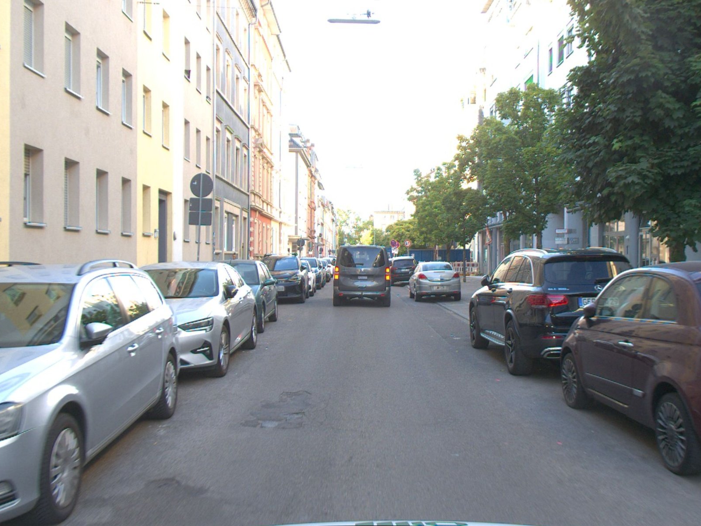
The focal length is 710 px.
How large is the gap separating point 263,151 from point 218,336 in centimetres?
3574

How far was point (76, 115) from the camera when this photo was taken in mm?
15561

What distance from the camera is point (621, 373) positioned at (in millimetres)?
6242

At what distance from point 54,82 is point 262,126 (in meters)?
33.4

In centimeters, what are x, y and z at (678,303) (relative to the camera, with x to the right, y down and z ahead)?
(260, 30, 552)

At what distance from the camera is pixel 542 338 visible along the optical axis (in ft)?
28.9

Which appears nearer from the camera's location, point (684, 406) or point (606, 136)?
point (684, 406)

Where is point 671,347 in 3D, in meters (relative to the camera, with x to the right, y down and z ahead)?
(2.46, 0.62, 5.35)

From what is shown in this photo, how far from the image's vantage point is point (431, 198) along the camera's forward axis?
51201mm

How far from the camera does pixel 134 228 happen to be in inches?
772

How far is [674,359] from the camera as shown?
17.2ft

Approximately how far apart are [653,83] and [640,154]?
118 cm

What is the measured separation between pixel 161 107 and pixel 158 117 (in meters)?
0.51

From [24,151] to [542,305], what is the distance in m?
9.74

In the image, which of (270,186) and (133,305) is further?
(270,186)

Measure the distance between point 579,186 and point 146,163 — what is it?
40.1ft

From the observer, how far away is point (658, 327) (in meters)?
5.66

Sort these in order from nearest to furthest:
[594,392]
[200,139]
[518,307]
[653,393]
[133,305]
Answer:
[653,393] → [133,305] → [594,392] → [518,307] → [200,139]

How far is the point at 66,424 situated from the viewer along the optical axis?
4.18m

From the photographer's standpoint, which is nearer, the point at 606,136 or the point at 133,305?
the point at 133,305

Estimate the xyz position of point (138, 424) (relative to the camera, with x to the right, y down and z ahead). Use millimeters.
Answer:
(-1960, 1421, 6627)

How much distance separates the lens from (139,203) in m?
20.1

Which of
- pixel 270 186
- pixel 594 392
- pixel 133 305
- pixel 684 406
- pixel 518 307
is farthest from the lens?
pixel 270 186
